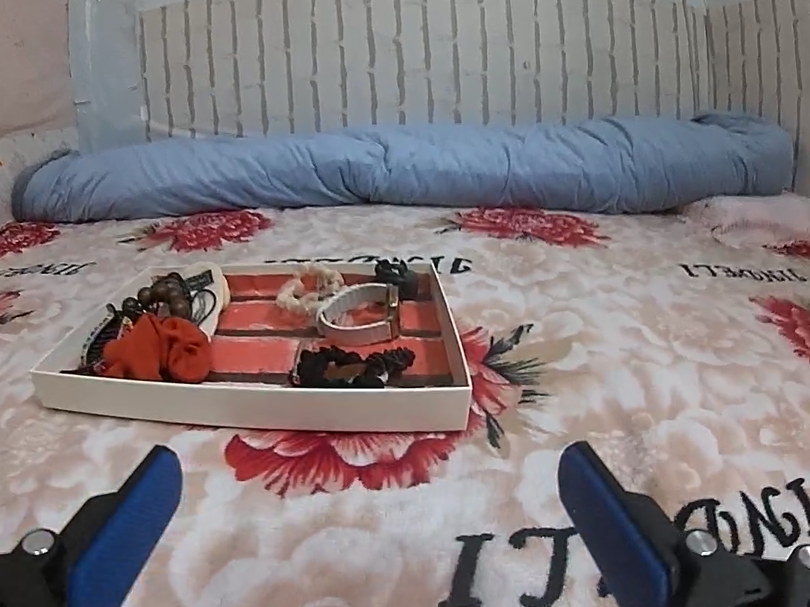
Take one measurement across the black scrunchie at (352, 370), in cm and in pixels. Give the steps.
True span ≈ 8.6 cm
Edges: (294, 366), (410, 366)
Apparent span = 410 - 294 = 116 px
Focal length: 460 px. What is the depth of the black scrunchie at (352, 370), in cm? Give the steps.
Depth = focal length · true span / apparent span = 460 · 8.6 / 116 = 34.1 cm
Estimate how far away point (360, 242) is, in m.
0.671
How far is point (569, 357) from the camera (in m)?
0.362
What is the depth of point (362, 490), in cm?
24.7
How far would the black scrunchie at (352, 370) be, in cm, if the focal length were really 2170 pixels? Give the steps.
Depth = focal length · true span / apparent span = 2170 · 8.6 / 116 = 160.9 cm
